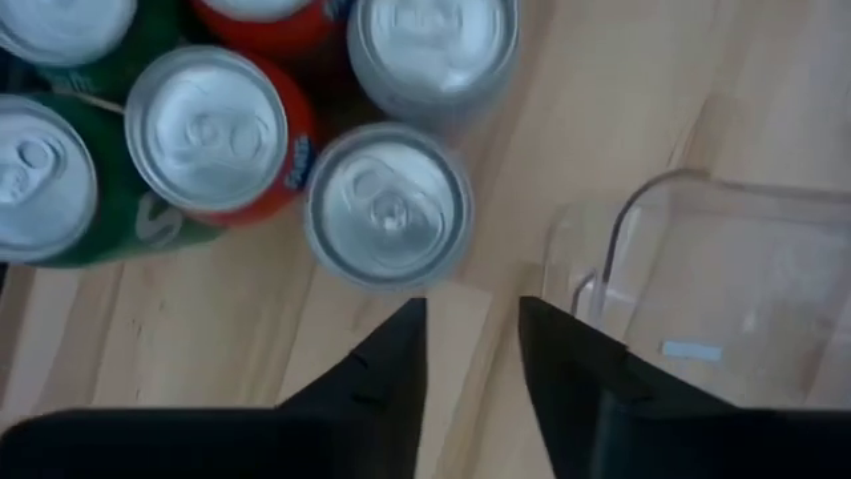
Please tell me the depth of the red can seen at x=220, y=120 as seen from the camera. In cm, please.
14.5
Robot, how far forward along the gripper's axis is the green soda can seen at x=84, y=214 from your fingertips? In cm, please.
4.4
Along the hand's own axes, what displacement gets it to the silver can seen at x=388, y=217? In cm, please.
left by 2.4, then up by 1.2, then forward by 4.9
Lateral offset direction of the red can seen at x=220, y=120 relative to the TCP: left or right?
left
How should I move, left or right, to get my gripper in line with the green soda can seen at x=84, y=214?
left
The red can seen at x=220, y=120 relative to the end effector axis, up/down, as seen from the wrist camera? In cm, please.
up by 4.5
